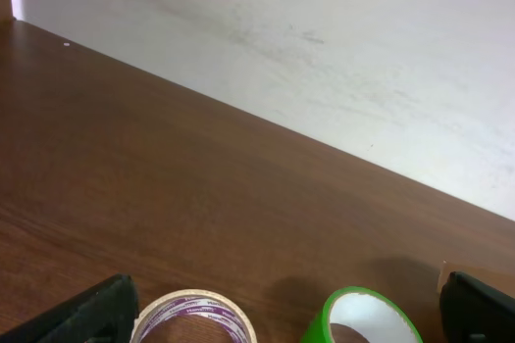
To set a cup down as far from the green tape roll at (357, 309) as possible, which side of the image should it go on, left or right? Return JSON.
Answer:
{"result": "left"}
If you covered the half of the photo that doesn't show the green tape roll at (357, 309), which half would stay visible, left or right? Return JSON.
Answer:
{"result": "right"}
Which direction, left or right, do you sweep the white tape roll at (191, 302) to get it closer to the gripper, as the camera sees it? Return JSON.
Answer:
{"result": "right"}
